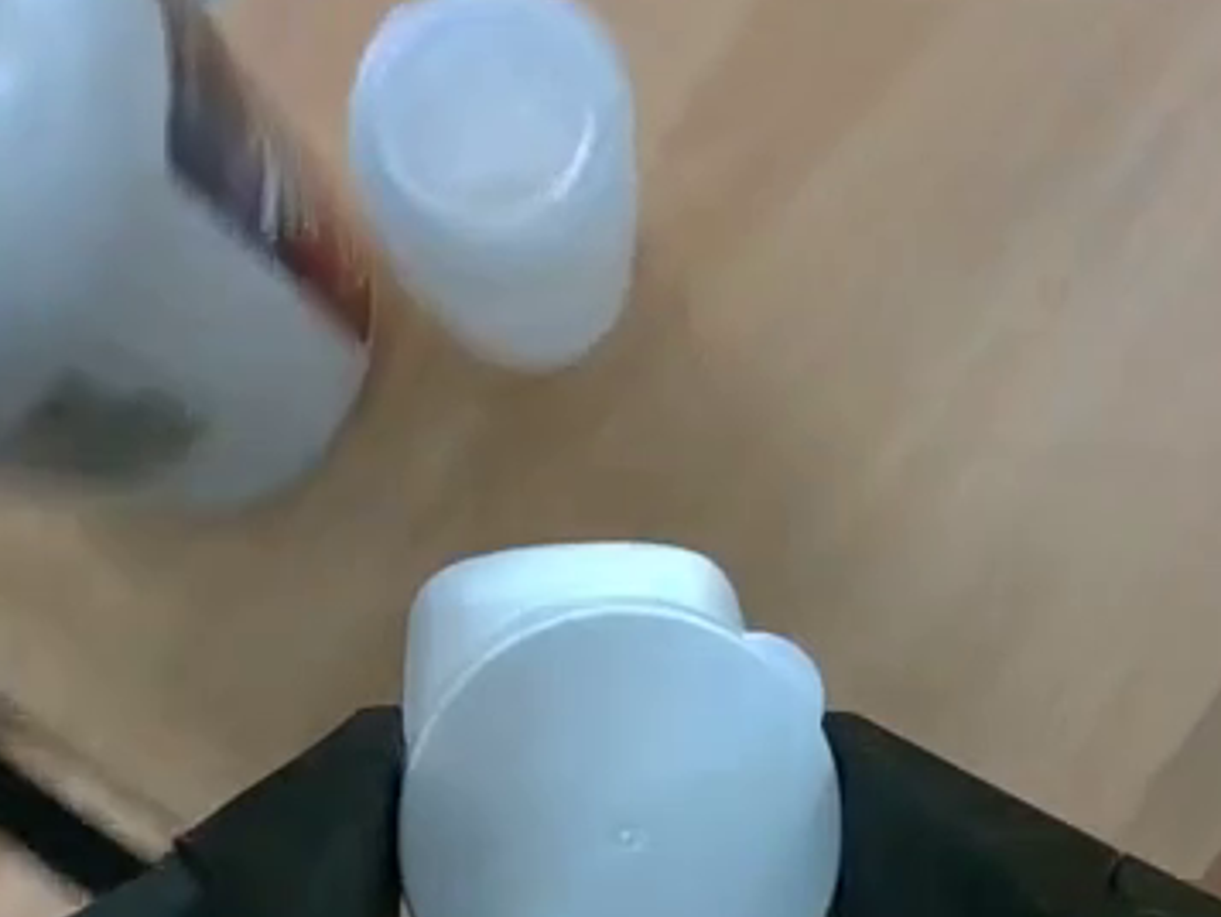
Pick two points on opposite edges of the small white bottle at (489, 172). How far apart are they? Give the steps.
True size ≈ 3.1 cm
Edge pixels: (353, 172), (634, 172)
Size in pixels = 634 - 353 = 281 px
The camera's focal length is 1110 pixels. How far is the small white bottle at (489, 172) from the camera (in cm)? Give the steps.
Depth = focal length × true size / size in pixels = 1110 × 3.1 / 281 = 12.2 cm
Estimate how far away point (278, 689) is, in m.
0.186
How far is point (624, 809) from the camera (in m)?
0.093
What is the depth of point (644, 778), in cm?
9.3
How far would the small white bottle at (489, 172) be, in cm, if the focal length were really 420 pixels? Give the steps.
Depth = focal length × true size / size in pixels = 420 × 3.1 / 281 = 4.6 cm
